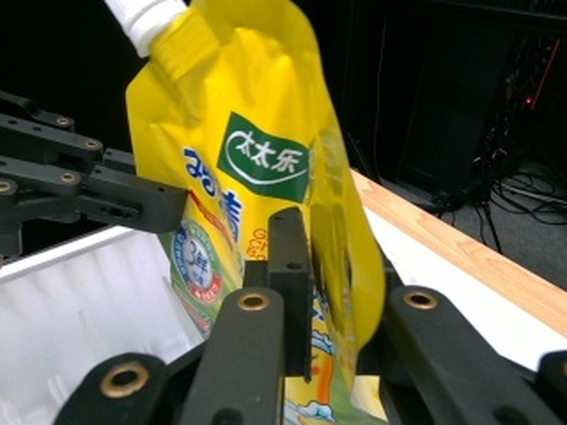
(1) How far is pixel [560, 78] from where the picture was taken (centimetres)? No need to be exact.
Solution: 159 cm
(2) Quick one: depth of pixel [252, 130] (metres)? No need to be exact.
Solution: 0.12 m
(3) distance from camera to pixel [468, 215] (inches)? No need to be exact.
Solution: 59 in
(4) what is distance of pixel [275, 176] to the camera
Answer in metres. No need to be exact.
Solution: 0.12 m
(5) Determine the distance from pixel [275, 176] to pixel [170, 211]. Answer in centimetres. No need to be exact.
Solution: 6 cm
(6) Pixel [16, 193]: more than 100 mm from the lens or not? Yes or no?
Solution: Yes
